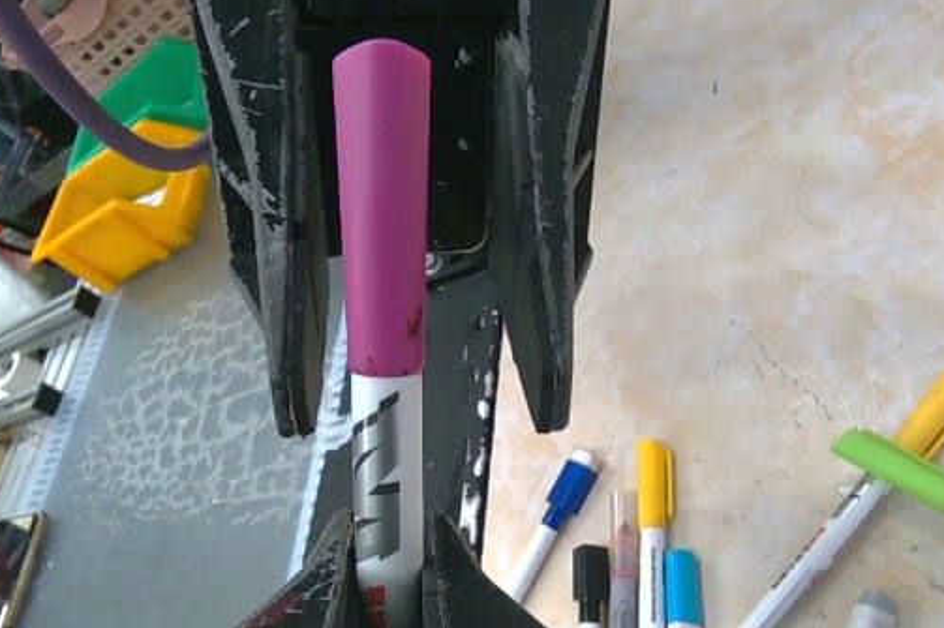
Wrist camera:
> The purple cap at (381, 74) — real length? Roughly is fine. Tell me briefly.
close to 42 mm
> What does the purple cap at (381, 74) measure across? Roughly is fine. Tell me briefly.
It's about 12 mm across.
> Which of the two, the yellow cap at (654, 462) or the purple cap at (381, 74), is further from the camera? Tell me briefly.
the yellow cap
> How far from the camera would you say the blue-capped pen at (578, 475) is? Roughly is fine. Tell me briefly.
341 mm.
